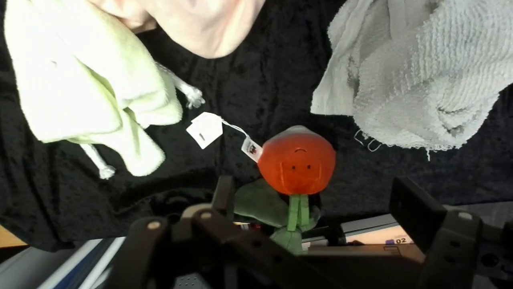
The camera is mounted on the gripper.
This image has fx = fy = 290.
1. Measured side to side, is the red-orange toy at (296, 161) larger than 56 mm? (Y/N)
Y
2. farther from camera: the white cloth at (419, 71) or the red-orange toy at (296, 161)?
the red-orange toy
3. From where this photo was taken, how far away is the off-white cloth at (97, 88)? No need to be exact.
298 mm
